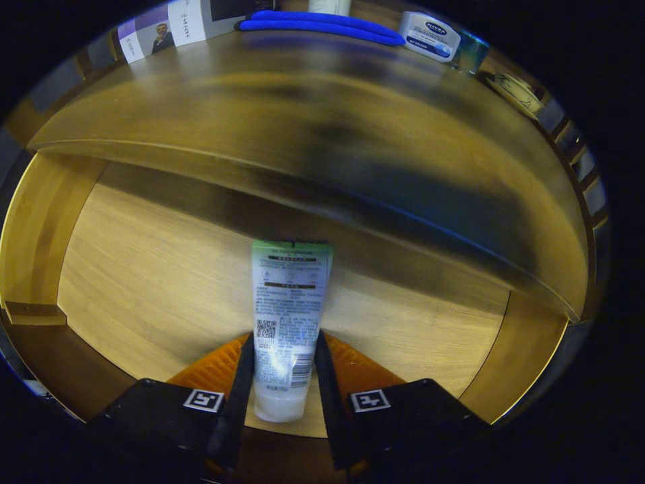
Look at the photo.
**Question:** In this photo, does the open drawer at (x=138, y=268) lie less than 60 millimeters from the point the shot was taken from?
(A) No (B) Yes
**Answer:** A

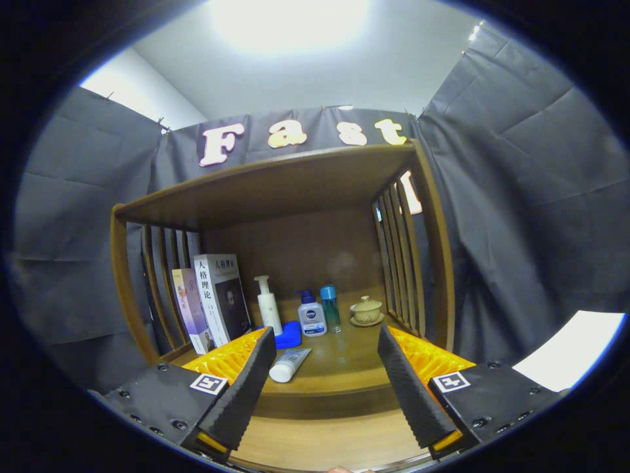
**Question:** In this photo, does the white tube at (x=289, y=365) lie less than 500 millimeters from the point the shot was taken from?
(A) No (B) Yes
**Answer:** B

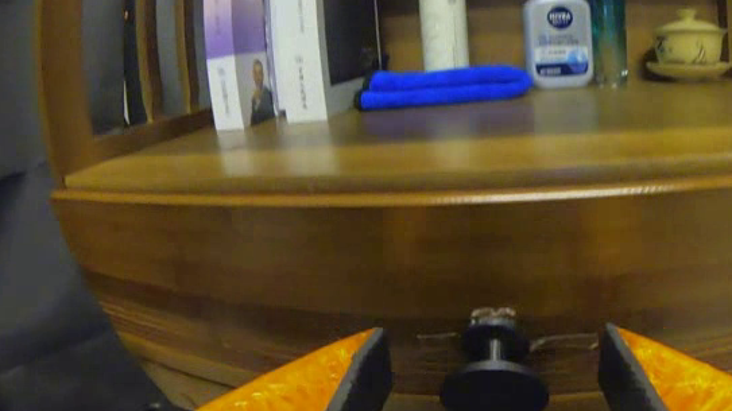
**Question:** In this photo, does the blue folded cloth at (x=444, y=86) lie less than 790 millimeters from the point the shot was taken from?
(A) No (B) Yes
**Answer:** B

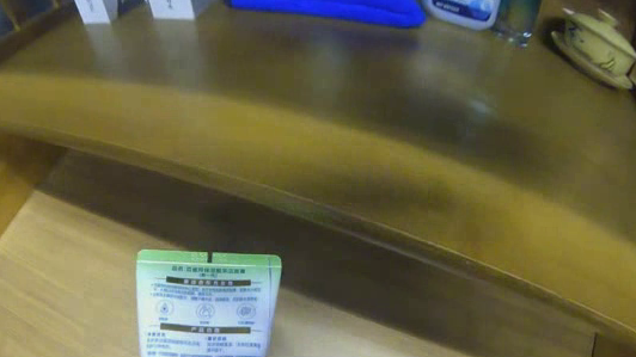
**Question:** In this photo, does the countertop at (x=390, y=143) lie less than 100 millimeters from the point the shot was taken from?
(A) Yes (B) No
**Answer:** B

